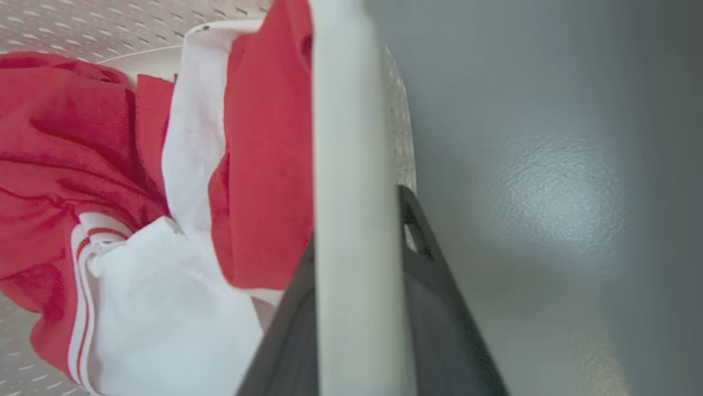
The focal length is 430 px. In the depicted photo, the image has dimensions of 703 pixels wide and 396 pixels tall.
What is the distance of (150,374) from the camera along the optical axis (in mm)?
180

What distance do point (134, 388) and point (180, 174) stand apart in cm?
9.4

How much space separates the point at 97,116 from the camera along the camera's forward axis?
0.620ft

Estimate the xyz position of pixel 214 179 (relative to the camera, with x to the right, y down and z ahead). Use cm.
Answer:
(-5.2, -0.7, 16.1)

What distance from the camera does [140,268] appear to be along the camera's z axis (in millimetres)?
170

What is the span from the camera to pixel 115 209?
0.18 metres

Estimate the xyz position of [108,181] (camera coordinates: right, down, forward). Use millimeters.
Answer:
(-104, -7, 181)

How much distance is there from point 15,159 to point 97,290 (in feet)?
0.21

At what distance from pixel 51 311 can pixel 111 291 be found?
42 mm

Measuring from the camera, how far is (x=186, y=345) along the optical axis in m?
0.17

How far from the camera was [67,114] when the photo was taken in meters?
0.18

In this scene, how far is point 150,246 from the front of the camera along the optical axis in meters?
0.17

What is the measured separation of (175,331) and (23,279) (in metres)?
0.08

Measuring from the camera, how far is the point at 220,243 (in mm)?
155

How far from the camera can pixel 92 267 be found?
17.3 centimetres

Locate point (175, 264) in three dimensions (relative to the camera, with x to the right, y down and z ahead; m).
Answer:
(-0.068, 0.026, 0.168)
